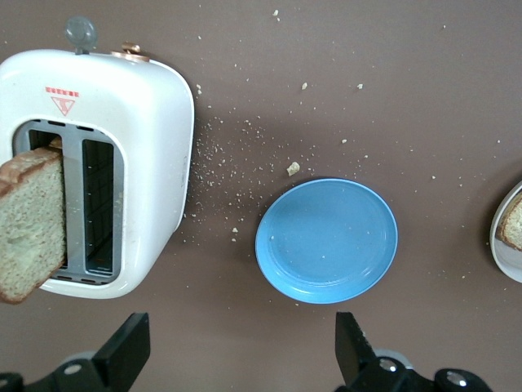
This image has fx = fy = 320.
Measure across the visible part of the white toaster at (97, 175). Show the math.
Physical span ≈ 21.9 cm
Endpoints: (97, 53), (97, 298)
Span in the image = 298 − 53 = 245 px
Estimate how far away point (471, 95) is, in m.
0.390
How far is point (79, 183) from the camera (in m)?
0.265
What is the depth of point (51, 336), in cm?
52.9
